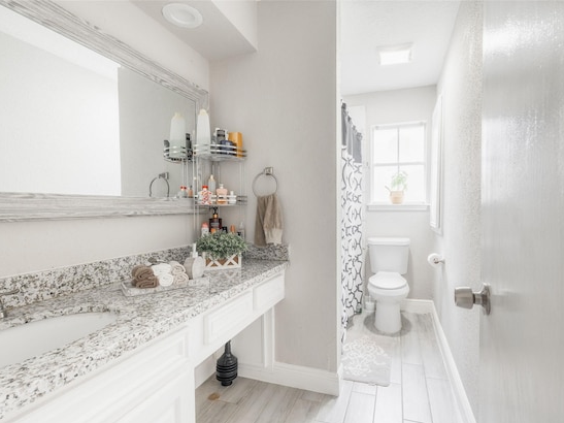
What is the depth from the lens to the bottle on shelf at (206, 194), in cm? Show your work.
Edge pixels: (205, 185), (205, 205)
Actual span across the line of sight ≈ 12.3 cm
Span in pixels = 205 - 185 = 20 px
Focal length ≈ 280 px
Distance from the camera = focal length × actual span / span in pixels = 280 × 12.3 / 20 = 172.2 cm
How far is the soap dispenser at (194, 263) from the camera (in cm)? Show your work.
Edge pixels: (195, 243), (190, 279)
Actual span across the line of sight ≈ 17.8 cm
Span in pixels = √((195 - 190)² + (279 - 243)²) = 36 px
Distance from the camera = focal length × actual span / span in pixels = 280 × 17.8 / 36 = 138.4 cm
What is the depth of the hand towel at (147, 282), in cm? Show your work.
Edge pixels: (132, 283), (158, 281)
Actual span across the line of sight ≈ 10.6 cm
Span in pixels = √((158 - 132)² + (283 - 281)²) = 26 px
Distance from the camera = focal length × actual span / span in pixels = 280 × 10.6 / 26 = 114.2 cm
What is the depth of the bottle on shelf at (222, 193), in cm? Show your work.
Edge pixels: (221, 183), (221, 204)
Actual span across the line of sight ≈ 13.4 cm
Span in pixels = 204 - 183 = 21 px
Distance from the camera = focal length × actual span / span in pixels = 280 × 13.4 / 21 = 178.7 cm
